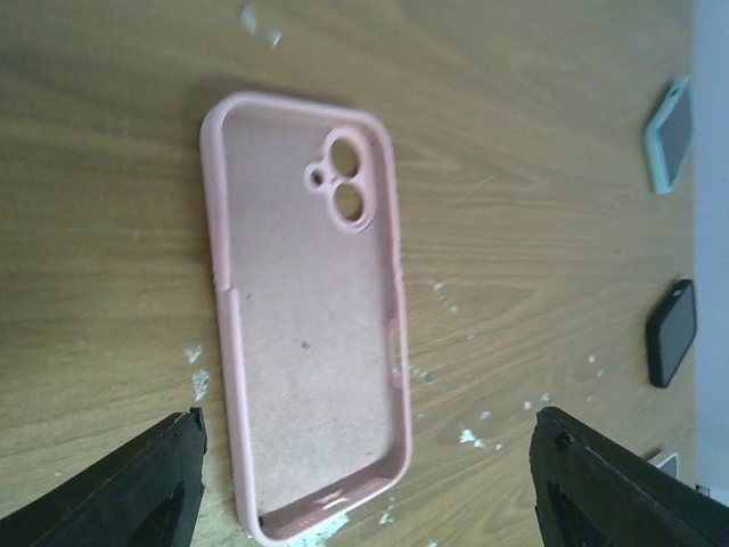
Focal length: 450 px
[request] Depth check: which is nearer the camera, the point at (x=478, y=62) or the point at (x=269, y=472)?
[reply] The point at (x=269, y=472) is closer to the camera.
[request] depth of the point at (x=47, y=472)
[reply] 115 millimeters or so.
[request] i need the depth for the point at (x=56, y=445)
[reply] Roughly 116 millimeters.
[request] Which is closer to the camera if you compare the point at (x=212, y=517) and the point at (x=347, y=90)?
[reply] Going with the point at (x=212, y=517).
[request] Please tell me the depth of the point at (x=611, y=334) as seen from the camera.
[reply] I'd estimate 384 millimeters.
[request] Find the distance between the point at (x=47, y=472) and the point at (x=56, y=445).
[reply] Looks like 7 millimeters.
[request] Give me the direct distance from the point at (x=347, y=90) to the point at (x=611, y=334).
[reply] They're about 324 millimeters apart.
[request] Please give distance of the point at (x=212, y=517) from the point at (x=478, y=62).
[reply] Around 249 millimeters.
